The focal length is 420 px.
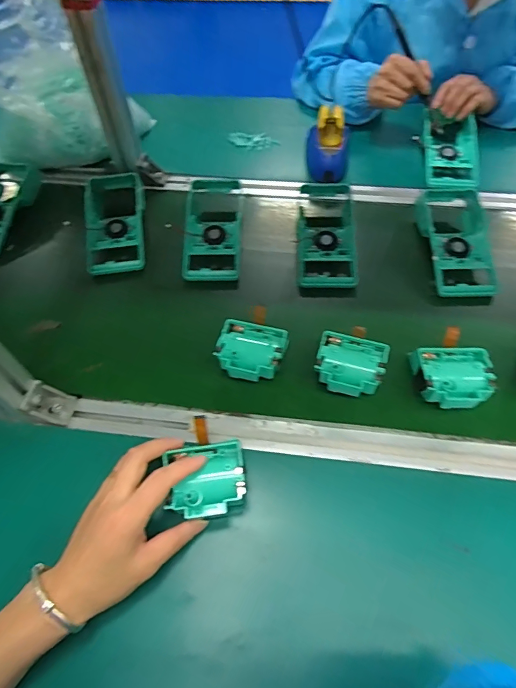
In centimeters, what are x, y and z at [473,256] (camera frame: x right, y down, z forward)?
(30.4, -12.3, 59.4)

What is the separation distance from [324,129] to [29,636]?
0.751 meters

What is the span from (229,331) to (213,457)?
160 mm

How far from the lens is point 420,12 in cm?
78.4

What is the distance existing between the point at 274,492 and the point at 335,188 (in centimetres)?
46.3

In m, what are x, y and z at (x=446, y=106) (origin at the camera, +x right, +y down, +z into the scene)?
(0.331, -0.417, 0.740)

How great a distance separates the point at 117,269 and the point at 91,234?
7.0 cm

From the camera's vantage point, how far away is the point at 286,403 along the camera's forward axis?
511 millimetres

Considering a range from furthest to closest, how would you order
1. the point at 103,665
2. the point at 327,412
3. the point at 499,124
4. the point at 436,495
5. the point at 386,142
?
the point at 386,142 > the point at 499,124 > the point at 327,412 > the point at 436,495 > the point at 103,665

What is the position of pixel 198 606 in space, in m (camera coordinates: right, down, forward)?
(-0.054, 0.235, 0.378)

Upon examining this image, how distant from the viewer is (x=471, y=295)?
22.62 inches

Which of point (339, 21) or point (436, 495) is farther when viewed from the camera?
point (339, 21)

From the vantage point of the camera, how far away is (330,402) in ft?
1.676

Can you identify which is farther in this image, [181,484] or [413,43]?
[413,43]

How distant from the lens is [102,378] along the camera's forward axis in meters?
0.530

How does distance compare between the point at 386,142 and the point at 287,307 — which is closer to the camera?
the point at 287,307

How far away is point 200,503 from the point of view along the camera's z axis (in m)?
0.382

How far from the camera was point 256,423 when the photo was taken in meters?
0.463

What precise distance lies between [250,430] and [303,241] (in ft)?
0.997

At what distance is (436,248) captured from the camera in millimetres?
602

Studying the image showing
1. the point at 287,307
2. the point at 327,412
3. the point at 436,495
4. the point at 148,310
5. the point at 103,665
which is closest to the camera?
the point at 103,665

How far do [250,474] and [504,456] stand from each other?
265 millimetres

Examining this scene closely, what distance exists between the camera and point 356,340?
49.3 centimetres
